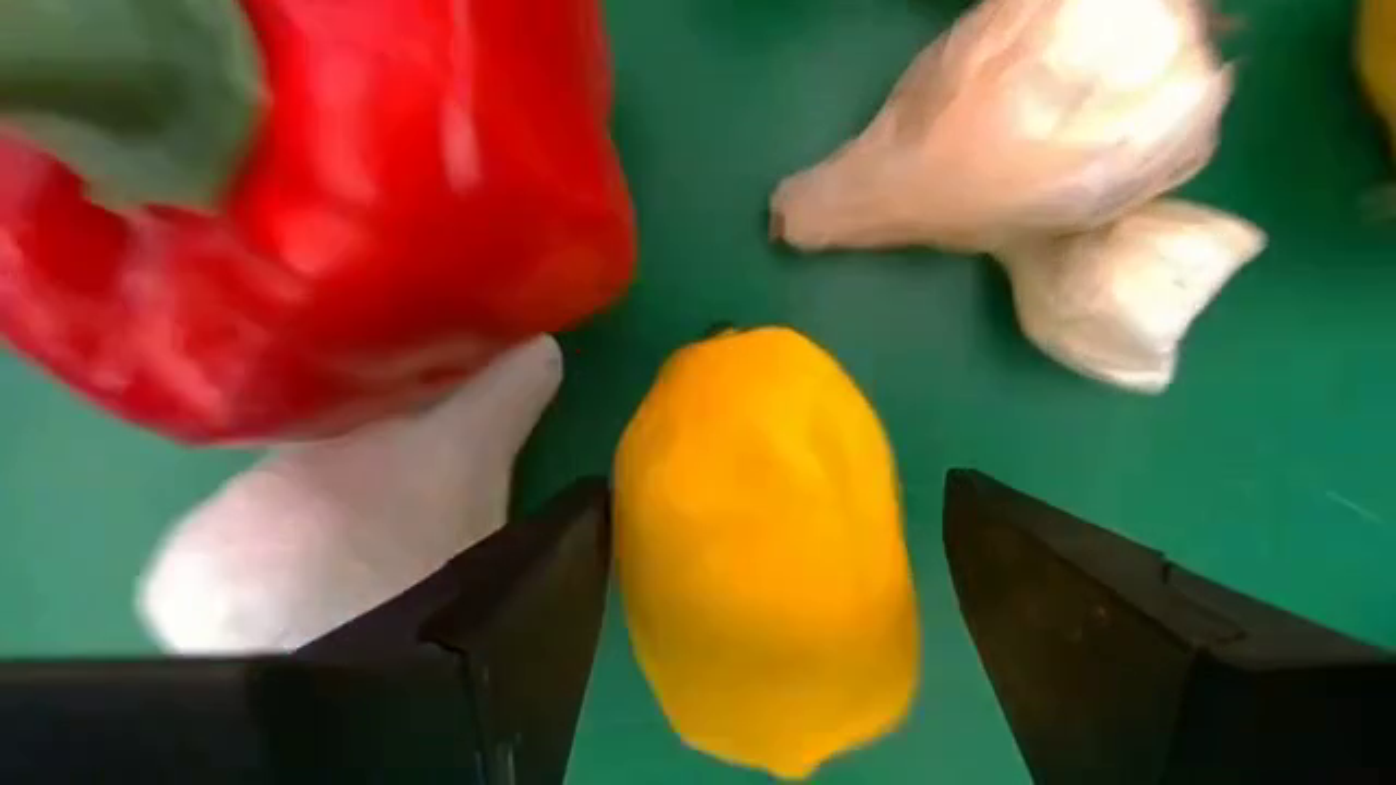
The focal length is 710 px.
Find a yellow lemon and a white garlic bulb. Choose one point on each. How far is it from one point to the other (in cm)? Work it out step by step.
Yellow lemon: at (764, 565), depth: about 9.3 cm
White garlic bulb: at (1117, 284), depth: about 10.6 cm
Difference across the image: about 6.7 cm
Depth difference = 10.6 - 9.3 = 1.3 cm
Distance = sqrt(difference across the image^2 + depth difference^2) = sqrt(6.7^2 + 1.3^2) = 6.8 cm
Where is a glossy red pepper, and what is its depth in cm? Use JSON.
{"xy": [415, 240], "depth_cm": 6.3}
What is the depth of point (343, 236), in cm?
6.1
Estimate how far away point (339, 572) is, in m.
0.10
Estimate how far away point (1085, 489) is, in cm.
13.6
